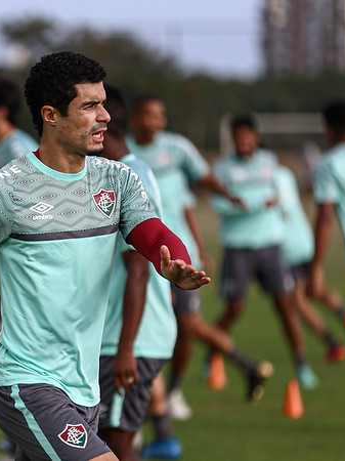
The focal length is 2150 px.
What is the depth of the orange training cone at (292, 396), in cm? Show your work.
Endpoints: (293, 378), (293, 419)
True size ≈ 32.5 cm
Apparent size = 419 - 378 = 41 px
Distance from the camera = focal length · true size / apparent size = 2150 · 32.5 / 41 = 1704.3 cm
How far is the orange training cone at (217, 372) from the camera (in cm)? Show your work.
Endpoints: (217, 353), (217, 390)
True size ≈ 35.5 cm
Apparent size = 390 - 353 = 37 px
Distance from the camera = focal length · true size / apparent size = 2150 · 35.5 / 37 = 2062.8 cm
